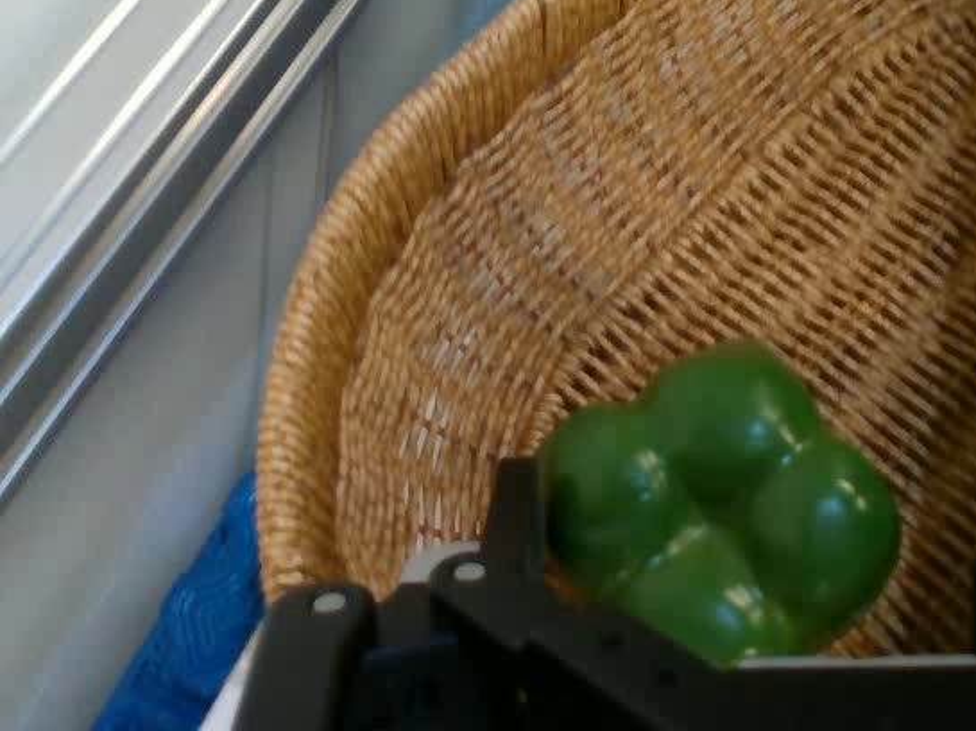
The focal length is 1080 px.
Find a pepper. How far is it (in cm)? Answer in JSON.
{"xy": [710, 511], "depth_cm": 18.4}
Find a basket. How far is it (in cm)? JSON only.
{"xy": [758, 117], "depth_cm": 31.4}
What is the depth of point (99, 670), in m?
0.494
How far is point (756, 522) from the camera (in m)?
0.179
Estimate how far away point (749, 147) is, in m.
0.311
